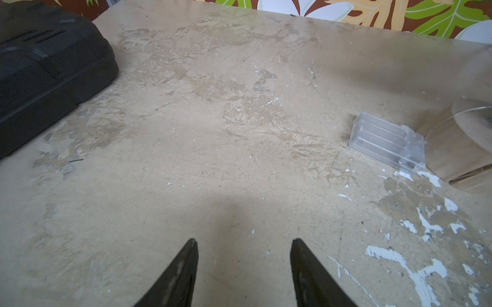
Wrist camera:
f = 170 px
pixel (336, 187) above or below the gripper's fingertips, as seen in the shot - above
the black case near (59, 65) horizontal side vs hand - left
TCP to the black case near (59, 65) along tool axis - 14.2 centimetres
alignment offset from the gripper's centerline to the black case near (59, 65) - left 19.9 centimetres / up 8.2 centimetres
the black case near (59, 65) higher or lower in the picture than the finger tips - higher
